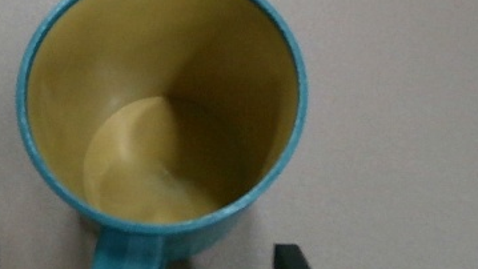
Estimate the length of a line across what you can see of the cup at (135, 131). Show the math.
Actual size ≈ 7.6 cm
Endpoints: (28, 45), (239, 215)
Size in the image = √((239 - 28)² + (215 - 45)²) = 271 px
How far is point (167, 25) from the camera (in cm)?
19.4
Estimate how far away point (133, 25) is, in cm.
19.1
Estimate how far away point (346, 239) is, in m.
0.221
